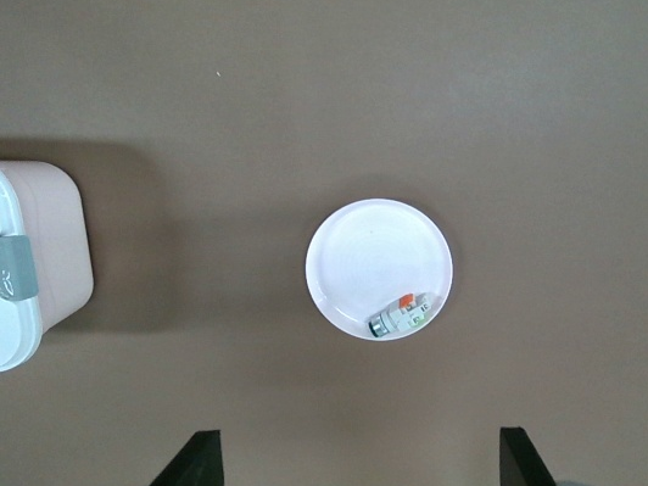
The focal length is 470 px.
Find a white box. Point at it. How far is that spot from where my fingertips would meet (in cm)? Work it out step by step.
Where the fingertips would meet: at (361, 437), depth ≈ 16.4 cm
White box: at (42, 210), depth ≈ 51.0 cm
Ahead = object depth - fingertip depth = 51.0 - 16.4 = 34.6 cm
Right of the fingertips ≈ -37.2 cm
Down from the fingertips ≈ -12.1 cm
Straight-line distance = sqrt(ahead^2 + right^2 + down^2) = sqrt(34.6^2 + (-37.2)^2 + (-12.1)^2) = 52.2 cm
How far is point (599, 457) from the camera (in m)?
0.667
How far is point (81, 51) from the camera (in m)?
0.554
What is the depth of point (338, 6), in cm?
53.0
